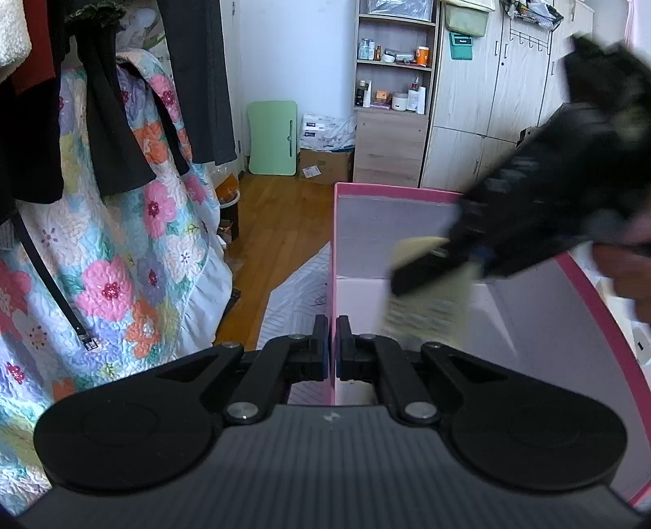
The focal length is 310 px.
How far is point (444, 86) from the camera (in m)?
1.55
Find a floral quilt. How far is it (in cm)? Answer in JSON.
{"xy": [121, 265], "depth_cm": 56.1}
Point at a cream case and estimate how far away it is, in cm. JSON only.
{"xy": [427, 313], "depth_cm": 15.4}
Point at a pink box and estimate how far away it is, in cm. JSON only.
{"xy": [390, 190], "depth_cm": 25.2}
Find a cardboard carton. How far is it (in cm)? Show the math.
Position in the image: (325, 164)
Endpoints: (298, 165), (352, 169)
Span in the image = √((352 − 298)² + (169 − 165)²) = 54 px
Real span ≈ 39.4 cm
Distance from the camera = focal length × real span / span in the image = 310 × 39.4 / 54 = 226.2 cm
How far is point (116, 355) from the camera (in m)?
0.58
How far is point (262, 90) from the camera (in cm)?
200.4
